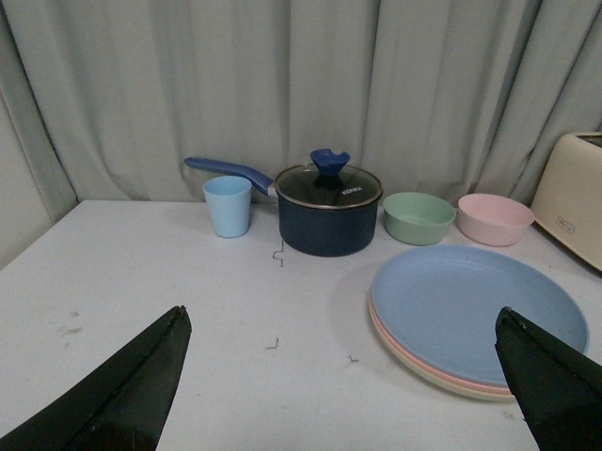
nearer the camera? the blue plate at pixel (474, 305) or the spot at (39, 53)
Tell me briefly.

It looks like the blue plate at pixel (474, 305) is nearer.

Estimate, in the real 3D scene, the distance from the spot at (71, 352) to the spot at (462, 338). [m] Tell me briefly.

About 0.439 meters apart.

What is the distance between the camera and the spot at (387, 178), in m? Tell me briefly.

Estimated at 0.680 meters.

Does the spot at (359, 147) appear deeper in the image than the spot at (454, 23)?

yep

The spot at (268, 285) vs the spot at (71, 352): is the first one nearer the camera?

nope

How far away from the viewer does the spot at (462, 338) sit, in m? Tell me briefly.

The spot at (462, 338) sits about 0.425 meters away.

